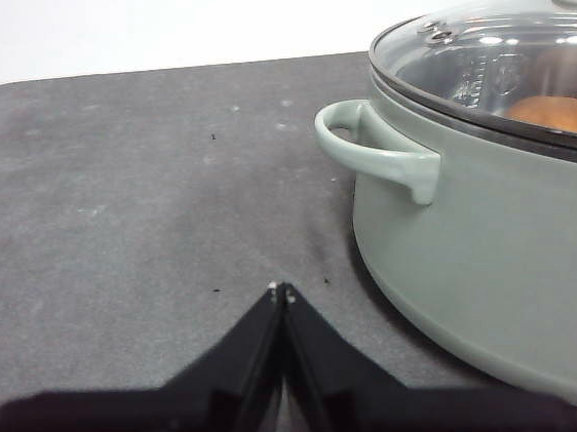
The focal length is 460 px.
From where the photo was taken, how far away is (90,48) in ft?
2.309

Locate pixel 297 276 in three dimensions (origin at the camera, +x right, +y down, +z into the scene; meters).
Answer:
(0.006, 0.041, 0.318)

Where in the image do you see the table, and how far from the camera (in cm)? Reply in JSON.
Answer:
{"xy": [101, 195], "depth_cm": 41.9}

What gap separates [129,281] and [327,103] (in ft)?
1.139

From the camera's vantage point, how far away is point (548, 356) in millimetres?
197

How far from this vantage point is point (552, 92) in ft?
1.039

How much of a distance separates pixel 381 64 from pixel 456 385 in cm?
17.0

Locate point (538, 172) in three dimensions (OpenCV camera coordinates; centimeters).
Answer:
(8.8, -1.5, 16.6)

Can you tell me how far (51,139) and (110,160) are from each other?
0.346 ft

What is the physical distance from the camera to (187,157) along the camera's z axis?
472mm

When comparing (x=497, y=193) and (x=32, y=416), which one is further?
(x=497, y=193)

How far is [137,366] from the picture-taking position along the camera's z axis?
0.264 metres

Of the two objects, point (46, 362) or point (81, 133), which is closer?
point (46, 362)

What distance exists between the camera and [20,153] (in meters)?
0.500

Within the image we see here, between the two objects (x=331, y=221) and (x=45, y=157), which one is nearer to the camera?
(x=331, y=221)

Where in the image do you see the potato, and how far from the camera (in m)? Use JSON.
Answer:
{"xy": [562, 115], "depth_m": 0.276}

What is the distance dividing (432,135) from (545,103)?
0.149 metres

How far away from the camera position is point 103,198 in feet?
1.362

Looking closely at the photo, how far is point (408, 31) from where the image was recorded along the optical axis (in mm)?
287
